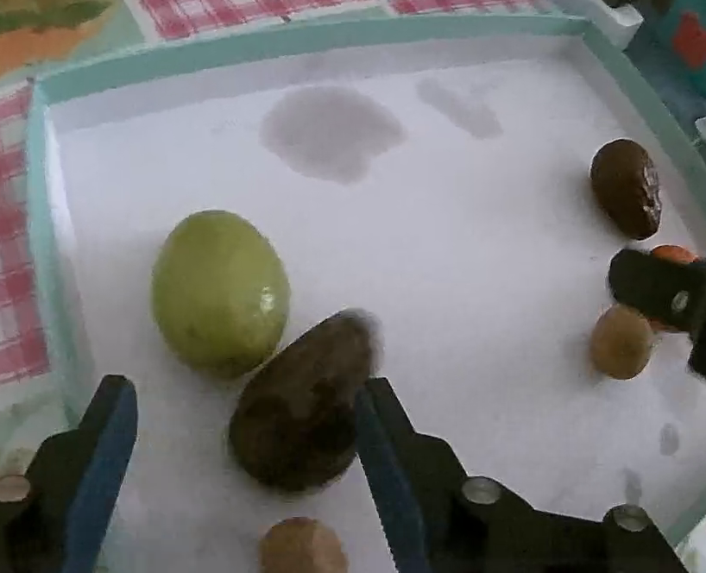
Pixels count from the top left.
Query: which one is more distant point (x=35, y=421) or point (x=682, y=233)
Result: Point (x=682, y=233)
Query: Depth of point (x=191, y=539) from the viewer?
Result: 5.4 in
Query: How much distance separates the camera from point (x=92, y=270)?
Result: 6.4 in
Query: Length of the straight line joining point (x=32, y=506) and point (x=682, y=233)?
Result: 11.8 in
